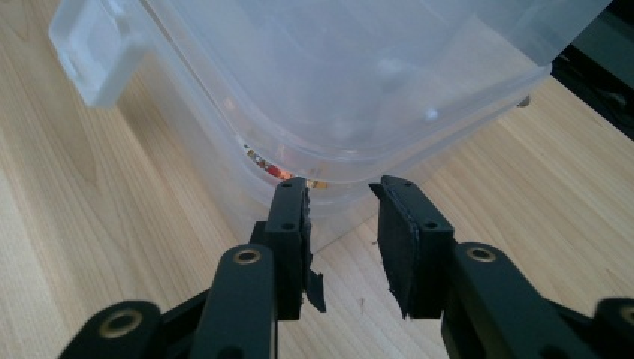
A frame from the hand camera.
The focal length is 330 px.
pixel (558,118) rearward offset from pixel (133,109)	113 mm.
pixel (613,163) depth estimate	332 mm.
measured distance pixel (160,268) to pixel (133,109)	122 mm.
